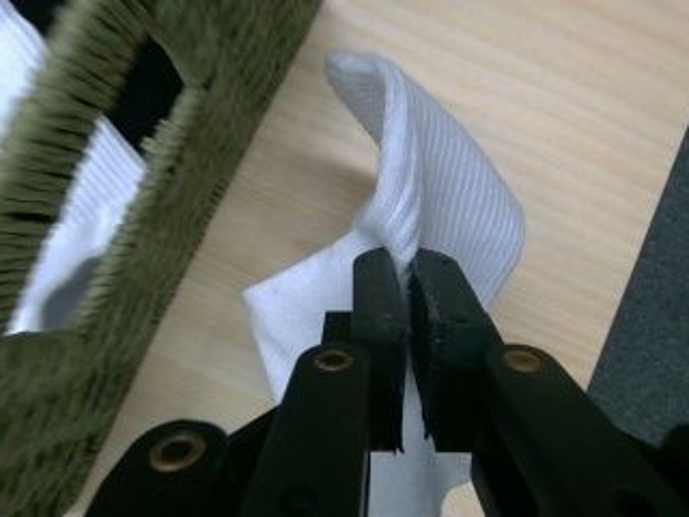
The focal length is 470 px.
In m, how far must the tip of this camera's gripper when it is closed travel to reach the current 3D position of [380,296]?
0.03

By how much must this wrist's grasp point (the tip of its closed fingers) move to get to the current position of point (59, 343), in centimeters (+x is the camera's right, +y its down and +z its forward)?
(-9.0, 1.7, 1.8)

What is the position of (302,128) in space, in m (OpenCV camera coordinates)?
(-0.019, -0.058, 0.210)

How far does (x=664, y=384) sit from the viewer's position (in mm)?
844

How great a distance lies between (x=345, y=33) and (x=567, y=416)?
20.0cm

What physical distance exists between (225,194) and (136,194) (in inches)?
2.82

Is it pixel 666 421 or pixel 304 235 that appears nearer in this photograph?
pixel 304 235

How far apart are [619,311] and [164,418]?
2.883 feet

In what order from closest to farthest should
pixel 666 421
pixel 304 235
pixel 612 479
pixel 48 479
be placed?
pixel 612 479, pixel 48 479, pixel 304 235, pixel 666 421

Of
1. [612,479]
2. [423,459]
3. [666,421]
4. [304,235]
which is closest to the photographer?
[612,479]

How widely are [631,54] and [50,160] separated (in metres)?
0.24

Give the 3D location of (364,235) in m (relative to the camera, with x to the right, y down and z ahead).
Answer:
(0.006, -0.006, 0.124)

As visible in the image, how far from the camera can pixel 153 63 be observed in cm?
20.5

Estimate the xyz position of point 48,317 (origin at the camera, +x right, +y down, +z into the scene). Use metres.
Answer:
(-0.114, 0.023, 0.184)

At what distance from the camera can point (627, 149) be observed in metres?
0.21

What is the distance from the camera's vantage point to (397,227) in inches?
4.53

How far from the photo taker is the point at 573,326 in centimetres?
20.4

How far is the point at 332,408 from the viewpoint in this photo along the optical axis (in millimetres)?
62

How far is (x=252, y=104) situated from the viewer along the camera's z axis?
0.19 m

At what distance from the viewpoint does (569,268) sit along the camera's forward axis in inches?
8.10

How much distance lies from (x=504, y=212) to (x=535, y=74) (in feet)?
0.34

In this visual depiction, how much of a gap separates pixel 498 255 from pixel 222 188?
11.7cm

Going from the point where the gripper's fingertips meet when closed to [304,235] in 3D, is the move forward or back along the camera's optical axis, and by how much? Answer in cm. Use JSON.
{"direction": "forward", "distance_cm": 9.5}

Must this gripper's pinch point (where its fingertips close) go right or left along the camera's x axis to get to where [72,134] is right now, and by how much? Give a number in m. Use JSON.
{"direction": "left", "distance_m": 0.069}

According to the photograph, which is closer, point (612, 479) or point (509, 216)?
point (612, 479)

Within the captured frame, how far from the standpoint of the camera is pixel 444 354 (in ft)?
0.25

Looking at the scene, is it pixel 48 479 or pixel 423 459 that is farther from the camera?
pixel 48 479
